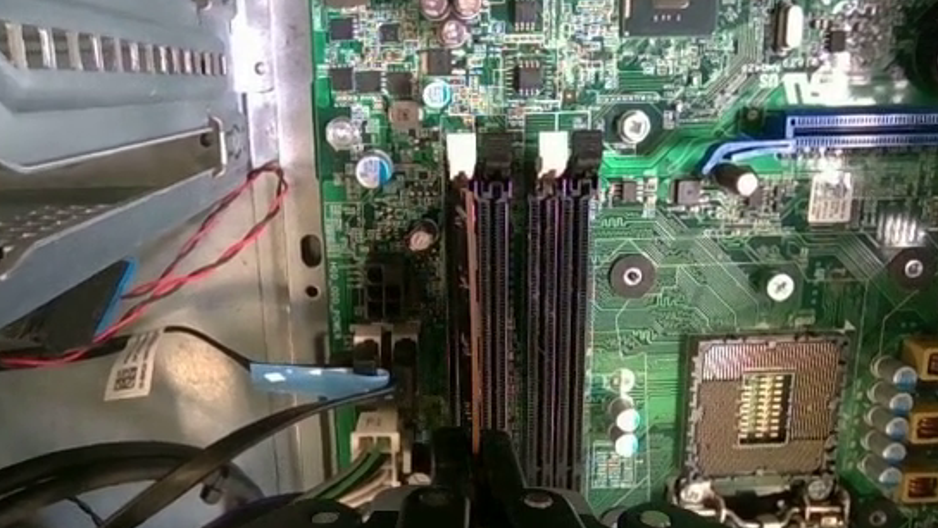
Q1. The CPU socket or the metal drive cage, farther from camera?
A1. CPU socket

Q2. Find the true width of the CPU socket. Measure in meters.
A2. 0.04

